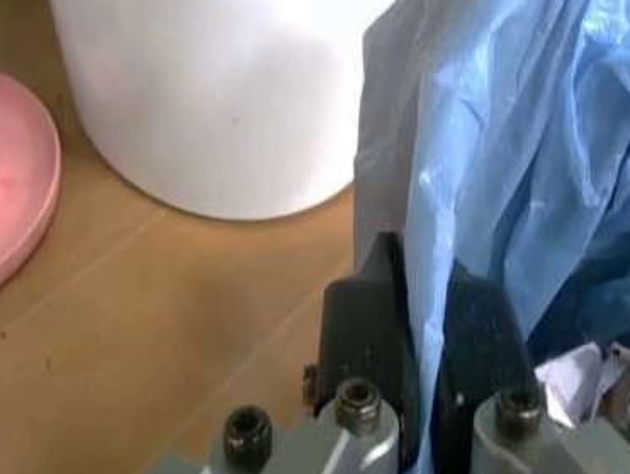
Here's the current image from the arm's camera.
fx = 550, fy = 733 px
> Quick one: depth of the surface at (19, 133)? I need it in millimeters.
About 512 millimeters.
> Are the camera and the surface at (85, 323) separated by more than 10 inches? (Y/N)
Y
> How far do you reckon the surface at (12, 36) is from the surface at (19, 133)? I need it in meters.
My estimate is 0.131 meters.
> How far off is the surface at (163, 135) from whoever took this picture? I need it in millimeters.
Maybe 471 millimeters.
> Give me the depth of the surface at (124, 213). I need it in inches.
20.2 inches, roughly.
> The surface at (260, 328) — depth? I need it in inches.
18.7 inches.
